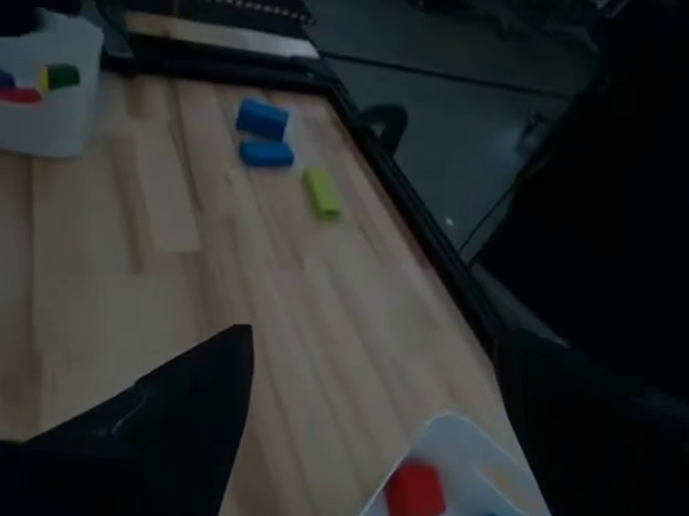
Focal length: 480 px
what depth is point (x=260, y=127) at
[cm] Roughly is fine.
Around 59 centimetres.

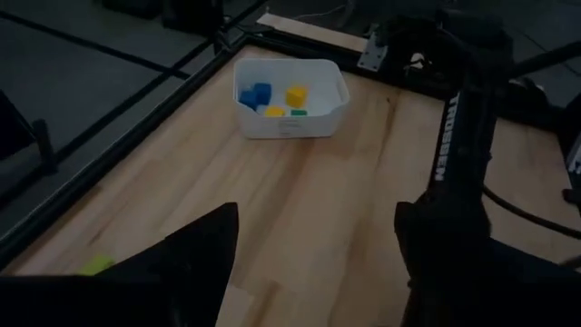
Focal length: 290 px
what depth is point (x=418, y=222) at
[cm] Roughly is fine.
Around 9 centimetres.

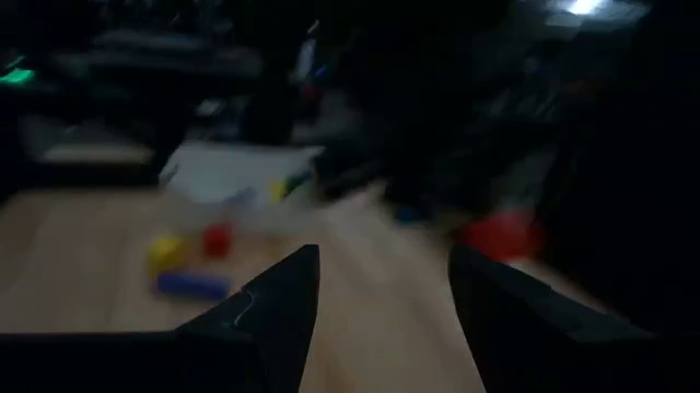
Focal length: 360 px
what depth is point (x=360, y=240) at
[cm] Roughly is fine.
Around 54 centimetres.

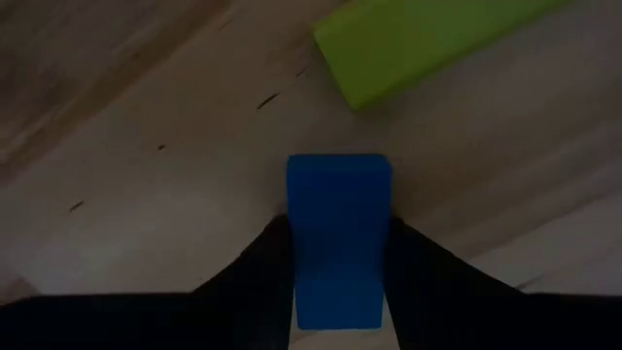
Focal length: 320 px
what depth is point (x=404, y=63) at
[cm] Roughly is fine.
Around 7 centimetres.

